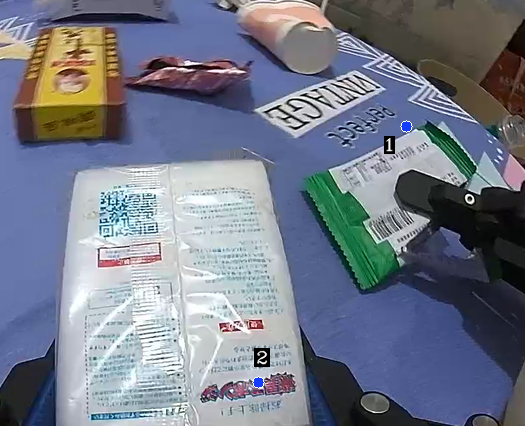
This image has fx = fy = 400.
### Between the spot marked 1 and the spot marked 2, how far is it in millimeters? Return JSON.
{"value_mm": 292}

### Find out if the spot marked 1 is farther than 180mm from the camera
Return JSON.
{"value": true}

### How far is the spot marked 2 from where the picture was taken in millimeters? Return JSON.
{"value_mm": 86}

